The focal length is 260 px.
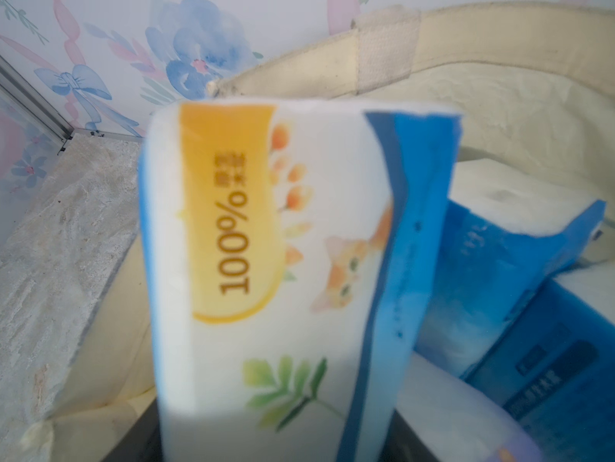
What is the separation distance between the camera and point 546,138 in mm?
181

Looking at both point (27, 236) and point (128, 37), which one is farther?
point (27, 236)

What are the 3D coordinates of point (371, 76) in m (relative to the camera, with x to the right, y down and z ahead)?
(0.039, -0.093, 0.172)

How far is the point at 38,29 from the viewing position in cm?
32.7

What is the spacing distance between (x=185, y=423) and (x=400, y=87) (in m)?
0.20

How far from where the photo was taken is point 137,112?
0.43m

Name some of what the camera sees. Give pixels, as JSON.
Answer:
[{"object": "white-and-blue tissue pack", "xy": [262, 260]}]

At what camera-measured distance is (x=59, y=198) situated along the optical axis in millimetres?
429

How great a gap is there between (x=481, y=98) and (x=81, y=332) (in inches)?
20.16

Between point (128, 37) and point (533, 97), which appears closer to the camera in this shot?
point (533, 97)

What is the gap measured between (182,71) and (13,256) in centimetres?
41.2

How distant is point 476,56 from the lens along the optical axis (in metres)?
0.18

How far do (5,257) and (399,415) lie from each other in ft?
2.05

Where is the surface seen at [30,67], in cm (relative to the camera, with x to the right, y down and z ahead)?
(-47.6, -26.2, 38.7)

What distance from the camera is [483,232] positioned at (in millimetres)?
111

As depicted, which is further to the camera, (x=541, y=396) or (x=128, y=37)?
(x=128, y=37)

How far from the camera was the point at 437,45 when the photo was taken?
17.5 centimetres

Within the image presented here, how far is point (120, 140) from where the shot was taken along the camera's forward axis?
482 millimetres
